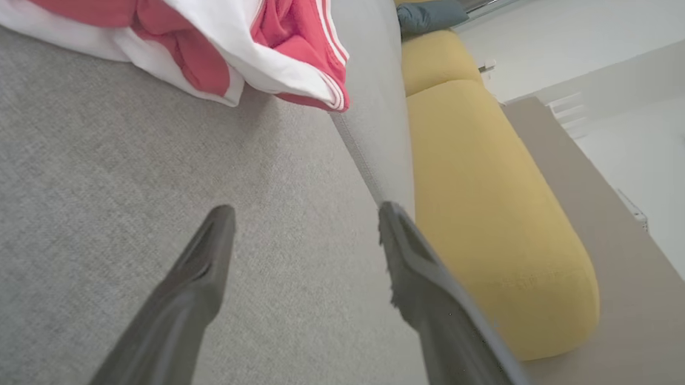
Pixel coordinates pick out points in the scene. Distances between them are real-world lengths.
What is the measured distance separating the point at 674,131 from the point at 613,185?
16.54 inches

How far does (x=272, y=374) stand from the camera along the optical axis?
0.650 feet

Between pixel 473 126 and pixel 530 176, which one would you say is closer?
pixel 530 176

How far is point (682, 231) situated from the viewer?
1301mm

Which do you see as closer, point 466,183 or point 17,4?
point 17,4

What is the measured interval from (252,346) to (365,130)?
536 mm

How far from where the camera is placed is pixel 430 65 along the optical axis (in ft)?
5.97

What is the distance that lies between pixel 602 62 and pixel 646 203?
0.76 m

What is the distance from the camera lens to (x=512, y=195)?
935mm

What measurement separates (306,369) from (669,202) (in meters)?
1.70

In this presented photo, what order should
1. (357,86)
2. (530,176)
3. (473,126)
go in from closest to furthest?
(357,86) < (530,176) < (473,126)

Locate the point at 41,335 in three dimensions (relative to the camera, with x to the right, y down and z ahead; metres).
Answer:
(-0.098, 0.047, 0.107)

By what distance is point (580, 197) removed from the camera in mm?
1255

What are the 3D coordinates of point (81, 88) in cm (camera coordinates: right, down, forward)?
(-10.8, -4.3, 13.7)

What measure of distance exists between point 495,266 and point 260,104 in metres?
0.68

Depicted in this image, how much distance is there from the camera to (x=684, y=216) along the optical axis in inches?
52.67

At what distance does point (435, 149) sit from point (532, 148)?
570 mm

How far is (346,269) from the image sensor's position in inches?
12.38

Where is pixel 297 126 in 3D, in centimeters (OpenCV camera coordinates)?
(-4.0, -5.7, 31.4)

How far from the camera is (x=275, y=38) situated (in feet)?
0.79

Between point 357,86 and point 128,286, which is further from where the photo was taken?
point 357,86

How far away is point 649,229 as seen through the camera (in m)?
1.35

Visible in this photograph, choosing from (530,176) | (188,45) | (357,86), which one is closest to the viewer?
(188,45)
